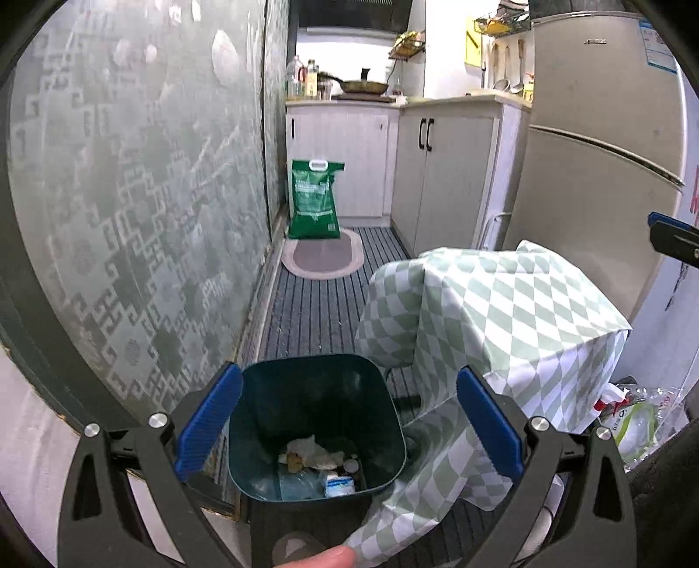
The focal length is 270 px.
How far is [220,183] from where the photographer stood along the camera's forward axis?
19.15 inches

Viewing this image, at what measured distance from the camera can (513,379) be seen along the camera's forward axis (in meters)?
0.17

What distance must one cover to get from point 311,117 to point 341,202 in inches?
20.29

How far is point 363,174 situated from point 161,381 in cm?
136.9

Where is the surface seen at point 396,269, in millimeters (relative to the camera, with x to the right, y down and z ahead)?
(69, -27, 369)

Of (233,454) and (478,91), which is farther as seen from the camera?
(478,91)

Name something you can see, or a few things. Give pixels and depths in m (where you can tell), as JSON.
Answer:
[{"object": "small white carton", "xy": [339, 485], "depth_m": 0.425}, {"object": "oval mat", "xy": [323, 258], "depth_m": 1.234}, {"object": "cloth-covered table", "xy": [503, 315], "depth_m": 0.241}, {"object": "patterned glass sliding door", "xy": [131, 219]}, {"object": "fridge", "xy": [590, 166]}, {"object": "green bag", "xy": [315, 199], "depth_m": 1.316}]

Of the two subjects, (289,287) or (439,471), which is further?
(289,287)

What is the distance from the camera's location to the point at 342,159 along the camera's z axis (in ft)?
4.30

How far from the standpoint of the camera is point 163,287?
0.29 m

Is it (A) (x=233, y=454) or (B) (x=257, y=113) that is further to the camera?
(B) (x=257, y=113)

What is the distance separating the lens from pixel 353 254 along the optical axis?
127.3 cm

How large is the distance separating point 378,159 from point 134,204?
1325 mm

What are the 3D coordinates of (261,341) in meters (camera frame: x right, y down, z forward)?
(-0.250, 0.153, 0.746)

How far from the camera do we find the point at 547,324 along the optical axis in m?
0.23

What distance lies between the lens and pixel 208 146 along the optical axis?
399mm

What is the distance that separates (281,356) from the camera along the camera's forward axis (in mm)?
760
